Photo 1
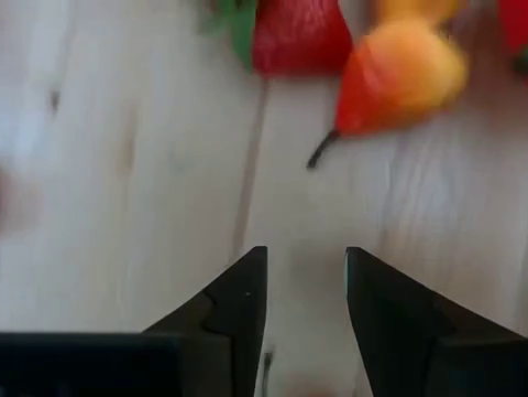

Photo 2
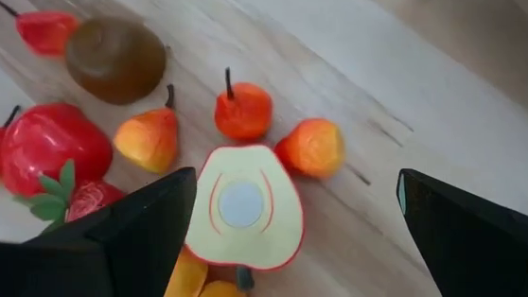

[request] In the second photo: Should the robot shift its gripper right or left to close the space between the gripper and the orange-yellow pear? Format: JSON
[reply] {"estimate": "left"}
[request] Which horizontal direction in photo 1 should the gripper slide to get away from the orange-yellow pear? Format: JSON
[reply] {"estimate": "left"}
